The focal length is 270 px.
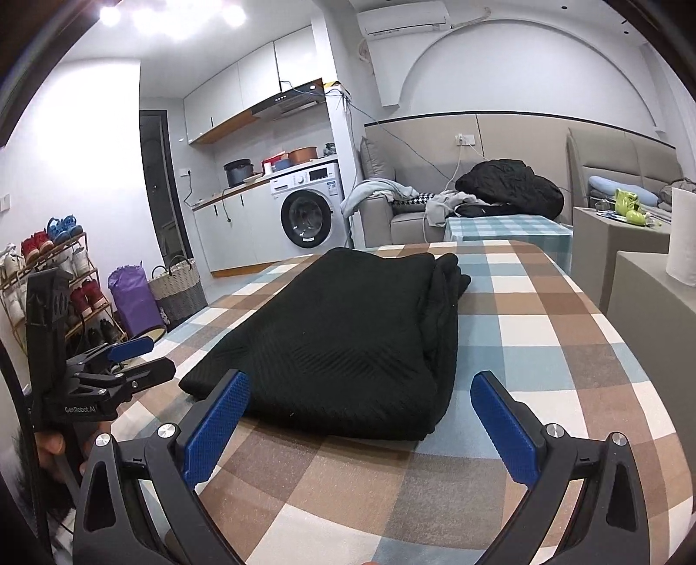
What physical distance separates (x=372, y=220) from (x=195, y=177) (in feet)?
8.837

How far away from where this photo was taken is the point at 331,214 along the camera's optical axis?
89.65 inches

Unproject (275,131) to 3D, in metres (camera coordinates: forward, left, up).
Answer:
(2.643, 1.012, 2.006)

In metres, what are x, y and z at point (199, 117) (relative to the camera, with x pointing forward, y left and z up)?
(2.425, 2.102, 2.381)

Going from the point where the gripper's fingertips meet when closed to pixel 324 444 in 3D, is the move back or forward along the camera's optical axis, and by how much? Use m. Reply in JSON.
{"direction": "forward", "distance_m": 0.051}

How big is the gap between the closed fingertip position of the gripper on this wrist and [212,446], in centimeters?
7.9

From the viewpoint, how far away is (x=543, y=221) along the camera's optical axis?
4.068ft

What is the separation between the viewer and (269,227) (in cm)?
263.6

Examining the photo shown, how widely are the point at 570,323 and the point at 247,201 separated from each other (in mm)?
2968

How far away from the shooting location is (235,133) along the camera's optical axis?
2765 mm

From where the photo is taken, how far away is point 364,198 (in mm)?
1901

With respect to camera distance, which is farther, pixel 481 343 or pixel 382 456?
pixel 481 343

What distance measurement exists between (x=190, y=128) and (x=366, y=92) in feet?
7.837

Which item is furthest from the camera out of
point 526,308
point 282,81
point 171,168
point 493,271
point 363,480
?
point 171,168

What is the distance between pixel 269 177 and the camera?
238.7 cm

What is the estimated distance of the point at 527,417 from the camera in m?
0.072

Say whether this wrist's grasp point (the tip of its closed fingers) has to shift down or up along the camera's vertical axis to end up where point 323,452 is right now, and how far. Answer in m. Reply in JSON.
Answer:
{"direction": "down", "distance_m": 0.078}

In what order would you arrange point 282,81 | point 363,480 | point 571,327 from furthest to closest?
point 282,81 → point 571,327 → point 363,480

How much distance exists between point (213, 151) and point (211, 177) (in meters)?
0.416

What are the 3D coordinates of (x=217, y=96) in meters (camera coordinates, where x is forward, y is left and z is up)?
(2.250, 1.774, 2.529)

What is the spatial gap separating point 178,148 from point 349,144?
245.2 centimetres

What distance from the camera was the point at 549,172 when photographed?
2143 mm

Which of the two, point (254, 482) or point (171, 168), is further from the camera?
point (171, 168)

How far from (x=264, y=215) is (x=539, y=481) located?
290.4 cm

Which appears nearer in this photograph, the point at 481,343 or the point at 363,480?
the point at 363,480

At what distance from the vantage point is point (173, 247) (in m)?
2.911

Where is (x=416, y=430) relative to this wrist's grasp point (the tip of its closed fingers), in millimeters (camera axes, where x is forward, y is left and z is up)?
(24, -36, -48)
